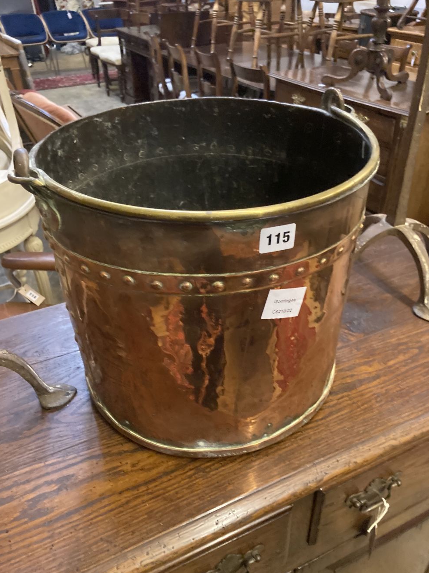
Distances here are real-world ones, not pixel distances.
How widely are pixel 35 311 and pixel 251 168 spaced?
0.51m

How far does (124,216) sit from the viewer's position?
442 millimetres

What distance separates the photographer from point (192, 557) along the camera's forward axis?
61 centimetres

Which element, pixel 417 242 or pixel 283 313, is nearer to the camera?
pixel 283 313

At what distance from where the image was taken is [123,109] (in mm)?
761

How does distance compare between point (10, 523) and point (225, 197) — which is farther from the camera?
point (225, 197)

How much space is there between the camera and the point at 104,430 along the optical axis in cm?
71

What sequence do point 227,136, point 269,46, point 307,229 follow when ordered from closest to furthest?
point 307,229, point 227,136, point 269,46

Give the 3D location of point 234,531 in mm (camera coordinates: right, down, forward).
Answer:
(26, 316, 612)

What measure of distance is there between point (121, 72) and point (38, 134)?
3758mm

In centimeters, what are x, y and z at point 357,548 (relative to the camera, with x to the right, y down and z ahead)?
(27, 49, 89)

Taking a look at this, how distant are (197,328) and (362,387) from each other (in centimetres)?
39

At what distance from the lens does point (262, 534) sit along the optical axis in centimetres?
67

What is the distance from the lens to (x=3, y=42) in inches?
123

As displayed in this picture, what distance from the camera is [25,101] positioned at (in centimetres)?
167

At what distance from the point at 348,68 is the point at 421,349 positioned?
1880 mm

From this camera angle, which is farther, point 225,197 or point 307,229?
point 225,197

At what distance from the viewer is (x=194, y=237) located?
1.48ft

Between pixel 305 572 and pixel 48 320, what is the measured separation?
659 mm

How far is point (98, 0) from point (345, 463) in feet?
29.4

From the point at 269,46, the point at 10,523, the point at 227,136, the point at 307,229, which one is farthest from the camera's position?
the point at 269,46

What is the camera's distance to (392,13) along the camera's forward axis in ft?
13.9

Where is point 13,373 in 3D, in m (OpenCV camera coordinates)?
(-0.35, 0.15, 0.82)
